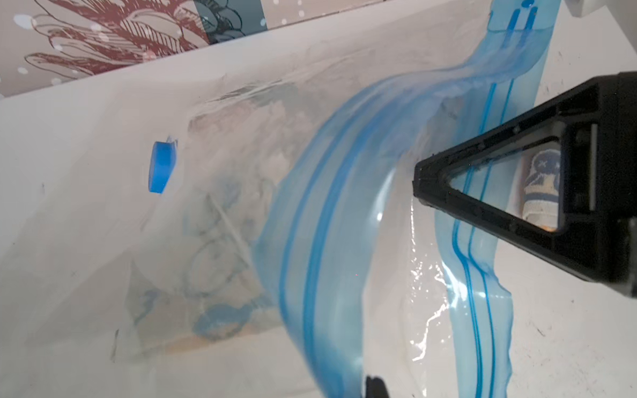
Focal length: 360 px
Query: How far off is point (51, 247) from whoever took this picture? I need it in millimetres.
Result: It's about 405 millimetres away.
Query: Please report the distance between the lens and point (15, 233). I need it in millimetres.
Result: About 416 millimetres.
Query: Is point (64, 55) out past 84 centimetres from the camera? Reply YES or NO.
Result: NO.
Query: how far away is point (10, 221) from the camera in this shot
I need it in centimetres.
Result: The camera is 42.3 centimetres from point (10, 221).
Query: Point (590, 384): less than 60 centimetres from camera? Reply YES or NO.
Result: YES.
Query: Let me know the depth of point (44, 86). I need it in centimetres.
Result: Roughly 53.8 centimetres.
